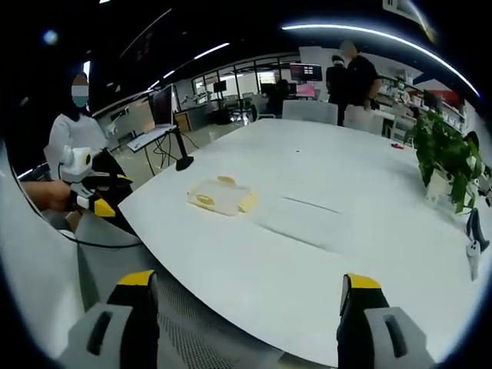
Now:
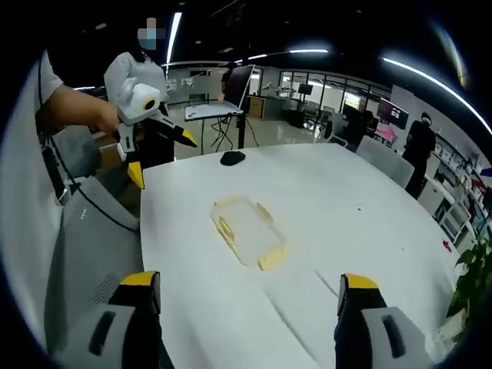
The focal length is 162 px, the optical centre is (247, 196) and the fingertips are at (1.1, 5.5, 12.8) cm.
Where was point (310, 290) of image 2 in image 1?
[287, 208]
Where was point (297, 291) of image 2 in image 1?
[277, 212]
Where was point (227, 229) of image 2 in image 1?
[206, 198]
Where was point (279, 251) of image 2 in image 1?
[249, 195]
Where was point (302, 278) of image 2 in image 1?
[276, 204]
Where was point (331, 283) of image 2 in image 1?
[301, 199]
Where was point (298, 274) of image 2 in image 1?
[272, 203]
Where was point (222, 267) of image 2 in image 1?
[215, 224]
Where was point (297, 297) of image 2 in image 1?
[280, 215]
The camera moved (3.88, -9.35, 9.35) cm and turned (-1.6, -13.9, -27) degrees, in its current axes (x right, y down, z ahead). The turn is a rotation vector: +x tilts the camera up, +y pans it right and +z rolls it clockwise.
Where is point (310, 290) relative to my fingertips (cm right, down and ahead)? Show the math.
Same point in image 1: (287, 208)
Lens distortion: too large to triangulate
Estimated depth ≈ 23.7 cm
Right of the camera ≈ 11.3 cm
Down from the camera ≈ 16.8 cm
From the fingertips = (right, down, depth) - fingertips = (11.3, 16.8, 23.7) - (1.1, 5.5, 12.8) = (10.2, 11.3, 10.9) cm
Between the fingers? no
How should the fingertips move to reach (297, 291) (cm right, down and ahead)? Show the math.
Same point in image 1: (277, 212)
Lens distortion: too large to triangulate
Estimated depth ≈ 23.7 cm
Right of the camera ≈ 8.8 cm
Down from the camera ≈ 16.5 cm
From the fingertips = (right, down, depth) - fingertips = (8.8, 16.5, 23.7) - (1.1, 5.5, 12.8) = (7.7, 11.0, 10.9) cm
Between the fingers? no
